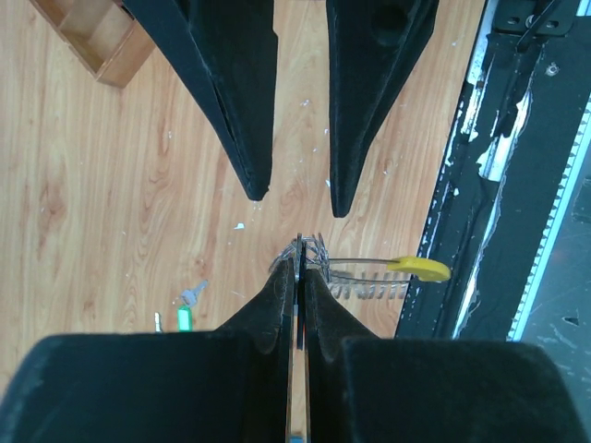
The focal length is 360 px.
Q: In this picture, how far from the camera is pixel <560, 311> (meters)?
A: about 0.386 m
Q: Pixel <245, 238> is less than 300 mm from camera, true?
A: no
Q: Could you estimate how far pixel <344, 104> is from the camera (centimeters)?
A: about 9.9 cm
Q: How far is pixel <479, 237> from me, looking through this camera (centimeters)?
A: about 40.0 cm
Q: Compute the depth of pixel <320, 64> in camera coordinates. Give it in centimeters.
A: about 42.5 cm
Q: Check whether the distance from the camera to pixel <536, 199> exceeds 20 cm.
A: yes
